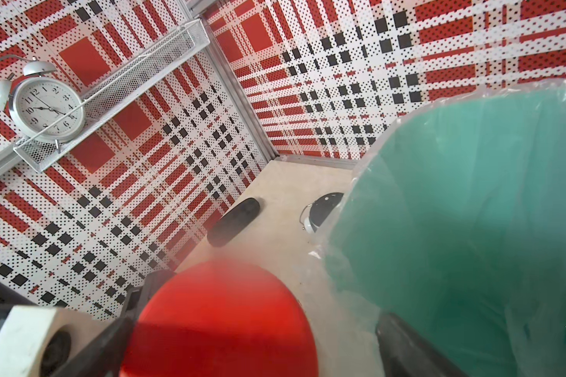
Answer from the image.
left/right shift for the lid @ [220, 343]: Left: 1 centimeter
